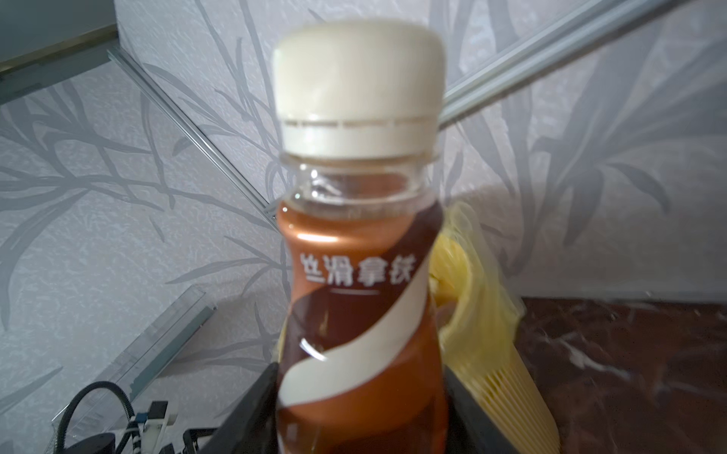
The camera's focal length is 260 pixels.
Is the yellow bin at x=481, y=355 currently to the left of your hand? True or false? false
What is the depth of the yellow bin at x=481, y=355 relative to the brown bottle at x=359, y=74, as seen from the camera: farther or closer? farther
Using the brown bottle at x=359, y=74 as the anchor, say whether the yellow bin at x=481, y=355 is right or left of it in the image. right
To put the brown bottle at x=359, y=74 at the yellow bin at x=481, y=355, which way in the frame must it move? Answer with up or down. down
